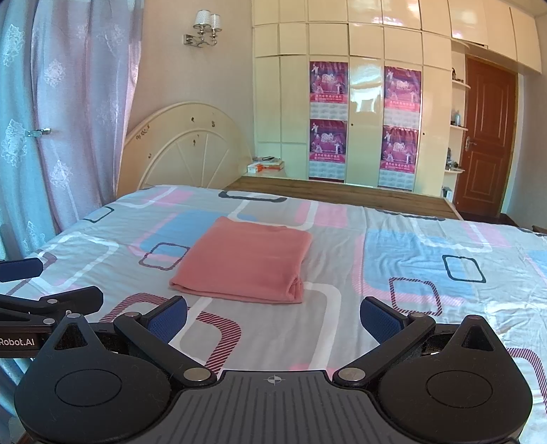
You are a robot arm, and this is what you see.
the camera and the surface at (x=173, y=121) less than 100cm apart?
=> No
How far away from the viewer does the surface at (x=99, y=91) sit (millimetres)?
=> The surface at (x=99, y=91) is at a depth of 620mm.
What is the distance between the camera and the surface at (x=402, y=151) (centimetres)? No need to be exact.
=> From where the picture was taken, the surface at (x=402, y=151) is about 247cm away.
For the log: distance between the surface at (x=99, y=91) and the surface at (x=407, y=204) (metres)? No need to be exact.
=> Measured in 3D, the distance from the surface at (x=99, y=91) to the surface at (x=407, y=204) is 2.03m.
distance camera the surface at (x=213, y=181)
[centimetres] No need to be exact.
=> The surface at (x=213, y=181) is at a depth of 204cm.
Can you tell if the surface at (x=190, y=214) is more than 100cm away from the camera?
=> No
